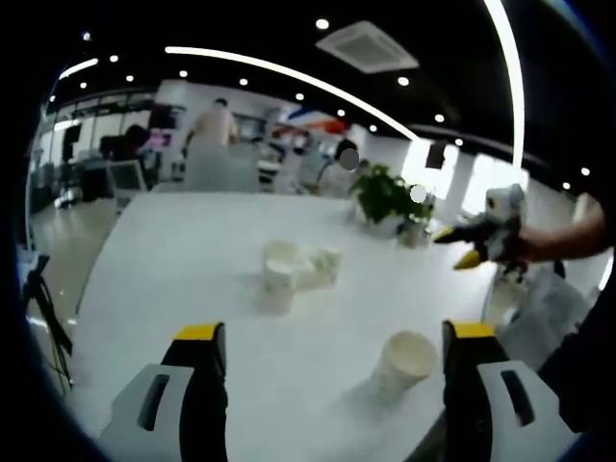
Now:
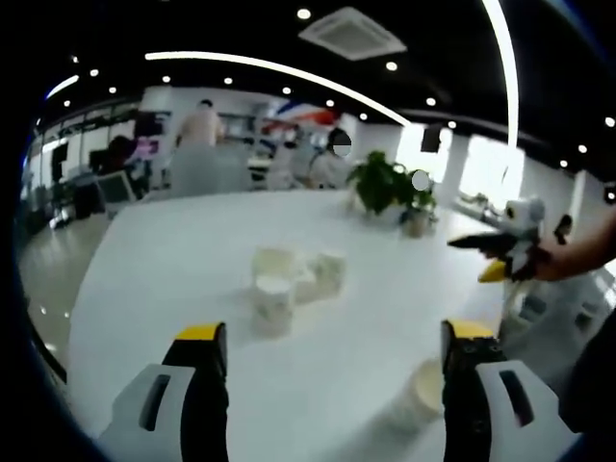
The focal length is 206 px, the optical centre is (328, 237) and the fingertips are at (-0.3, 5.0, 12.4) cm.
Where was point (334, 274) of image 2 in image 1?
[331, 268]
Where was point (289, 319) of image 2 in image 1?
[290, 301]
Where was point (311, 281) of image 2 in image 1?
[311, 271]
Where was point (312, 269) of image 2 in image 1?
[312, 262]
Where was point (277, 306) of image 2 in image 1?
[282, 285]
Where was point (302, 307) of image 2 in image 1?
[302, 293]
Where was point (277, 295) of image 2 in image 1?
[283, 275]
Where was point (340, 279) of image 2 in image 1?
[335, 273]
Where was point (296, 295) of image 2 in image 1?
[298, 282]
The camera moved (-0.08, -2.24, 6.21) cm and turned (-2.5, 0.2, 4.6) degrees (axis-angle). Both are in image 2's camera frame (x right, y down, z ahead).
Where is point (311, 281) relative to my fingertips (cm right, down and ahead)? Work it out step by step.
Same point in image 1: (311, 271)
Lens distortion: small
Corrected for the turn = (311, 271) rotated by (2.5, -0.2, -4.6) degrees = (313, 263)
Shift in y = 263 − 281 = -18 px
Pixels from centre = 263 − 237 = 26 px
Depth = (focal length × move down − pixels from centre × move ahead) ÷ shift = (206 × (-2.24) − 26 × 6.21) ÷ (-18) = (-461.44 − 161.46) ÷ (-18) = -622.9 ÷ (-18) = 34.6 cm
Right of the camera ≈ -3.0 cm
Down from the camera ≈ 7.6 cm
From the fingertips = (right, down, depth) − fingertips = (-3.0, 7.6, 34.6) − (-0.3, 5.0, 12.4) = (-2.7, 2.6, 22.2) cm
Would closing now pinch that exact spot? no
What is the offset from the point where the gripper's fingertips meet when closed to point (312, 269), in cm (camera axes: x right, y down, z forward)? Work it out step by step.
Same point in image 1: (312, 262)
Lens distortion: small
Corrected for the turn = (312, 262) rotated by (2.5, -0.2, -4.6) degrees = (313, 254)
Shift in y = 254 − 269 = -15 px
Pixels from centre = 254 − 237 = 17 px
Depth = (focal length × move down − pixels from centre × move ahead) ÷ shift = (206 × (-2.24) − 17 × 6.21) ÷ (-15) = (-461.44 − 105.57) ÷ (-15) = -567.01 ÷ (-15) = 37.8 cm
Right of the camera ≈ -3.1 cm
Down from the camera ≈ 6.1 cm
From the fingertips = (right, down, depth) − fingertips = (-3.1, 6.1, 37.8) − (-0.3, 5.0, 12.4) = (-2.8, 1.1, 25.4) cm
Would closing now pinch that exact spot? no
